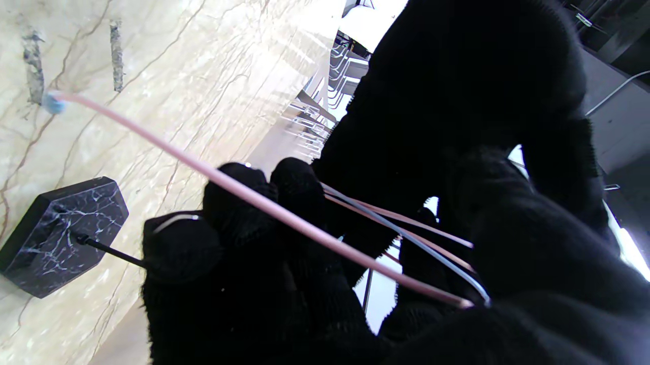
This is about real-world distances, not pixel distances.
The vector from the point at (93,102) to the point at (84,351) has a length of twelve inches.
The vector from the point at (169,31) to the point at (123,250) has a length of nine inches.
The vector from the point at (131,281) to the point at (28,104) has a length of eleven inches.
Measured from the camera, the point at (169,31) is nine inches away.
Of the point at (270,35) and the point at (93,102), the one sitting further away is the point at (270,35).
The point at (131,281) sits fourteen inches from the camera.
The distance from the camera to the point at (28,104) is six inches.
